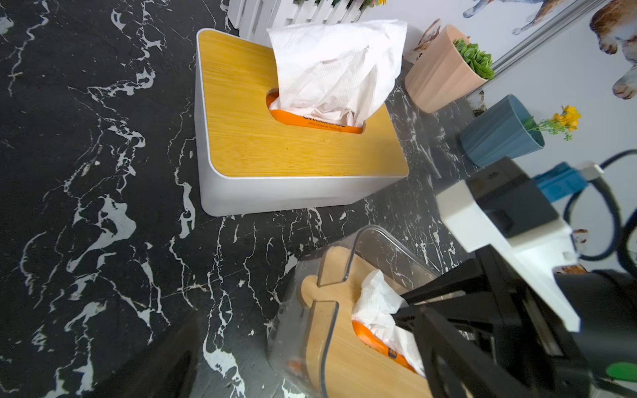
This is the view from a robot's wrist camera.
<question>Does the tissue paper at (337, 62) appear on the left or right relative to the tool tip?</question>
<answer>right</answer>
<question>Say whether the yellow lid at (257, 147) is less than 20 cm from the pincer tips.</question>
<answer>yes</answer>
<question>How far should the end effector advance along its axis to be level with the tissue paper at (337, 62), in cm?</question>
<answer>14.1</answer>
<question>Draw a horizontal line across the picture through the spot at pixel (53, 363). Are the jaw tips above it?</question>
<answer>yes</answer>
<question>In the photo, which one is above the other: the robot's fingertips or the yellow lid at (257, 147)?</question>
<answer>the yellow lid at (257, 147)</answer>
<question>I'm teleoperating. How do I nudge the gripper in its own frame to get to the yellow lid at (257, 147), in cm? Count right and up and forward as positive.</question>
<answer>-4.0, 4.3, 10.0</answer>
